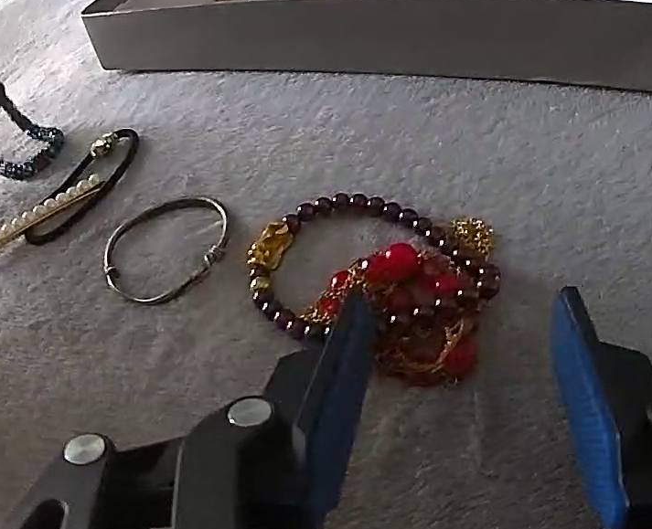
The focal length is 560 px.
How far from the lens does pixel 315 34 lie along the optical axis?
8.46 inches

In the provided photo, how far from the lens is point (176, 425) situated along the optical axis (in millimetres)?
139

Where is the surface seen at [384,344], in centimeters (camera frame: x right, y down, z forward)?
(1.3, 1.9, 13.4)

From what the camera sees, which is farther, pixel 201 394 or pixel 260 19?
pixel 260 19

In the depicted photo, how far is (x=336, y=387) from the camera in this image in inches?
3.58

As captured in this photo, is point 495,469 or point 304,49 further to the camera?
point 304,49

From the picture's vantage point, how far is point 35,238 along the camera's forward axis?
8.09 inches

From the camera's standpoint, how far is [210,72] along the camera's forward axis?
0.852 feet

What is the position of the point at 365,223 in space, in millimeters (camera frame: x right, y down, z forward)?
(12, -12, 169)

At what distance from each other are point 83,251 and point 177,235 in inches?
1.61

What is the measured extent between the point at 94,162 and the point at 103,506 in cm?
19.5

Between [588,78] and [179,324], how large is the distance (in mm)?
164

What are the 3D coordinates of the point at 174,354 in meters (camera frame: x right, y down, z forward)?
(-0.043, 0.026, 0.154)

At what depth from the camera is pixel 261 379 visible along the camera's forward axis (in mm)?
143

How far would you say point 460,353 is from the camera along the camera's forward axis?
0.128 m

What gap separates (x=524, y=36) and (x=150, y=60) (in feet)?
0.615

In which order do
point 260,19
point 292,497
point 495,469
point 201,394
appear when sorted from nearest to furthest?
point 292,497, point 495,469, point 201,394, point 260,19

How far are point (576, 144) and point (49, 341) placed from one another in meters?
0.185

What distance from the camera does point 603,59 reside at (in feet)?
0.567

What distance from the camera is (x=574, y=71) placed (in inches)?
7.14

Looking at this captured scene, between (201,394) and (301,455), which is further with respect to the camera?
(201,394)

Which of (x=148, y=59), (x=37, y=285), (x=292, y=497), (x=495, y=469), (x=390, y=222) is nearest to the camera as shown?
(x=292, y=497)

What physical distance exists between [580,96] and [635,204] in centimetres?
5.8
